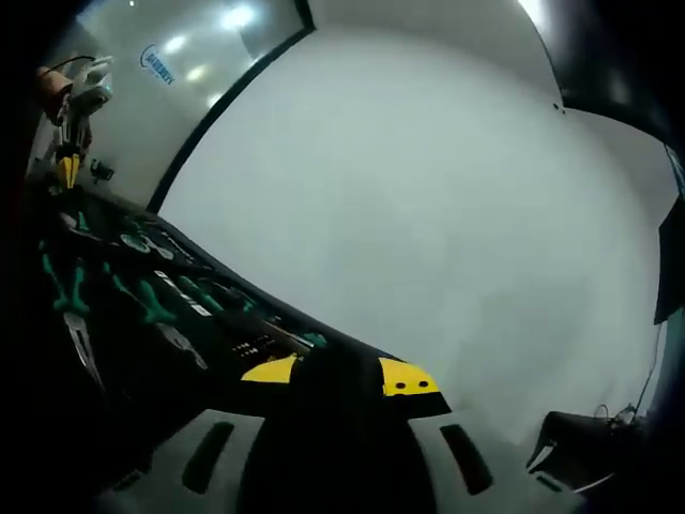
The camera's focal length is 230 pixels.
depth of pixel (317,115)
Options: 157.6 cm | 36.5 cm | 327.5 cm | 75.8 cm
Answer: 75.8 cm
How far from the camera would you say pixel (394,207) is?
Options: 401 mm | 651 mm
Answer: 651 mm
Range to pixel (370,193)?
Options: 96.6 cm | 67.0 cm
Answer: 67.0 cm
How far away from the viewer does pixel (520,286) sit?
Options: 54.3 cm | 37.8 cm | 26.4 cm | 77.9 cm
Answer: 54.3 cm
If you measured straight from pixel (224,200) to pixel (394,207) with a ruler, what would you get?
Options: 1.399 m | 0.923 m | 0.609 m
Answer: 0.609 m
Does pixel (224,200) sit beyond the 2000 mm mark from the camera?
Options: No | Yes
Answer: No
